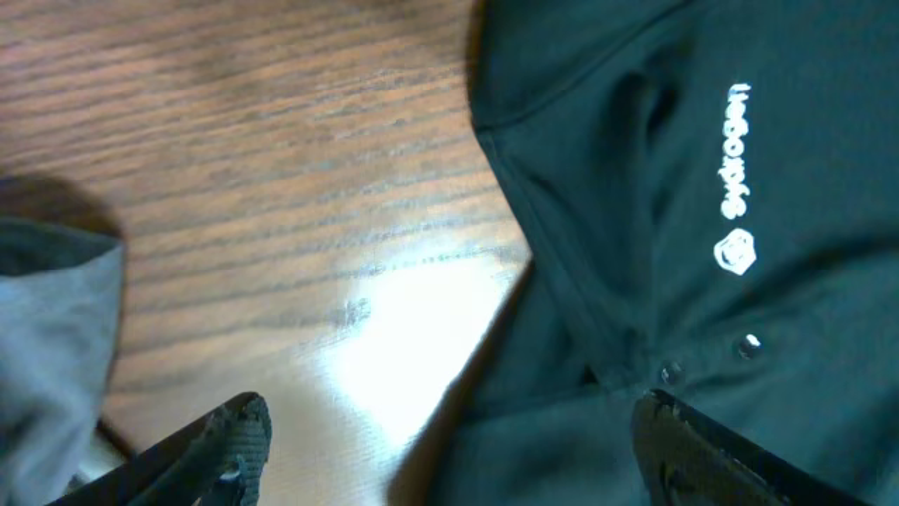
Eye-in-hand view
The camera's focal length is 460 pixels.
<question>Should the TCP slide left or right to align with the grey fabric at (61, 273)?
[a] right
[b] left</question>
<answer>[b] left</answer>
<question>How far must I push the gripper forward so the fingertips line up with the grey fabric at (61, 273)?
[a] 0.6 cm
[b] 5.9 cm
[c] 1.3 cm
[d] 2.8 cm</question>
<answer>[b] 5.9 cm</answer>
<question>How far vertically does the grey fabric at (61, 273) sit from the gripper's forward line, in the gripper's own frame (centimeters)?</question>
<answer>0.1 cm up</answer>
